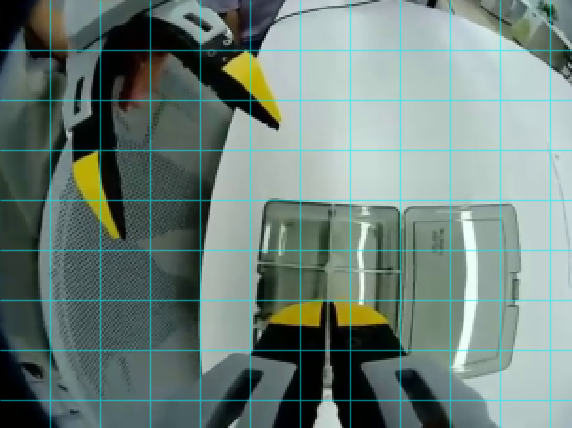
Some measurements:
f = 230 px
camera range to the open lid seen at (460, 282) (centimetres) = 14.7
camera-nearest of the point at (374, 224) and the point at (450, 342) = point at (450, 342)
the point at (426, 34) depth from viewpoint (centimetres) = 29.2
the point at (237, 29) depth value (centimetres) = 63.8
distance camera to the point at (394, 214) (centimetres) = 17.5
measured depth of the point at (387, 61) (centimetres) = 27.7
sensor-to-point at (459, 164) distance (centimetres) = 21.8
